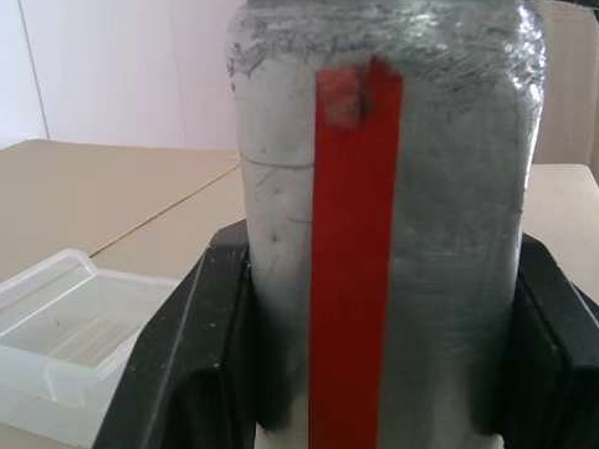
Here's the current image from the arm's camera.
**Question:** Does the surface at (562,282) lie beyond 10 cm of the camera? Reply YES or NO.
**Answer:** NO

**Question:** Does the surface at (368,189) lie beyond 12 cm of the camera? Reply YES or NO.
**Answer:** NO

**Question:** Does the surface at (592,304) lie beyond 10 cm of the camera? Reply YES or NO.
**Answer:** NO

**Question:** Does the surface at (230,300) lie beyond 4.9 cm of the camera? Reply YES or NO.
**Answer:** YES

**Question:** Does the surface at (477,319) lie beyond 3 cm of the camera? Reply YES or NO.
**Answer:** YES

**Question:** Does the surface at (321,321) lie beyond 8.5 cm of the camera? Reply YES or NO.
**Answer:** NO

